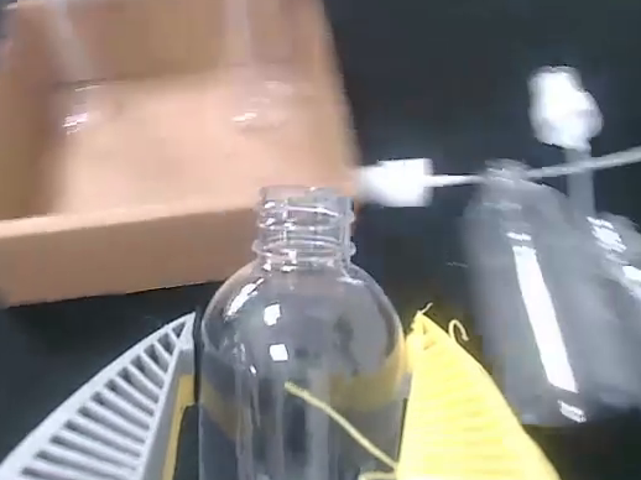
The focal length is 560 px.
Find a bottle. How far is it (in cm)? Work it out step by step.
Location: (302, 318)
Endpoints: (201, 369), (406, 369)
Apparent size = 406 - 201 = 205 px
Actual size ~ 4.0 cm
Distance from the camera = focal length * actual size / apparent size = 560 * 4.0 / 205 = 10.9 cm
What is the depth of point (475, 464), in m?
0.084
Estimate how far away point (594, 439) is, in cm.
21.7
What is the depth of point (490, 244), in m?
0.251
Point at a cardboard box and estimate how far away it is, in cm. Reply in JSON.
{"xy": [151, 234], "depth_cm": 21.5}
